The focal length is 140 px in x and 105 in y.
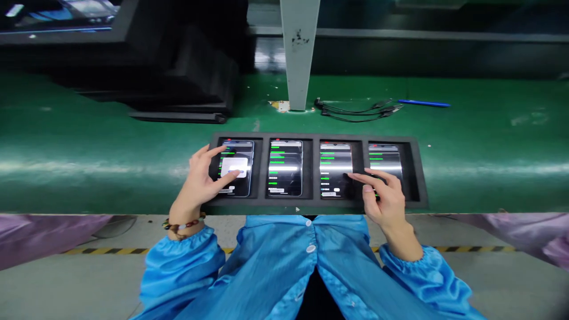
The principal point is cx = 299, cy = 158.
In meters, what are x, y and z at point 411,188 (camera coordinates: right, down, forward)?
(0.263, 0.094, 0.324)

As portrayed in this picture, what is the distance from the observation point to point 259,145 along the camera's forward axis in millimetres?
340

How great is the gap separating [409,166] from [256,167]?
365 millimetres

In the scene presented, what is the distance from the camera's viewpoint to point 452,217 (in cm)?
103.8

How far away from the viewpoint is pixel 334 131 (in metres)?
0.366

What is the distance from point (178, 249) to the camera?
0.245 m

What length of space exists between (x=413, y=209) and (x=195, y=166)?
498mm

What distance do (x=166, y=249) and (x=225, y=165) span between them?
21.8cm

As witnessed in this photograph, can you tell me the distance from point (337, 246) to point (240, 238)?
13.52 inches

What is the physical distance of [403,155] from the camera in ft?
1.105

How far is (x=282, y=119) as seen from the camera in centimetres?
36.6

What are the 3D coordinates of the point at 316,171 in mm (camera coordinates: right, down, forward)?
(38, 38, 310)

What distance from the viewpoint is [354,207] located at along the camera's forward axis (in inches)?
12.31

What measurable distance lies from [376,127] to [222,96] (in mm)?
387

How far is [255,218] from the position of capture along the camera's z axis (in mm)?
477

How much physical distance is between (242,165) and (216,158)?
62mm

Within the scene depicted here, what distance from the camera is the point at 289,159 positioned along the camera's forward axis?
1.058ft

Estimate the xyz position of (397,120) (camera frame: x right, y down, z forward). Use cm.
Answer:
(26.9, -14.0, 37.7)
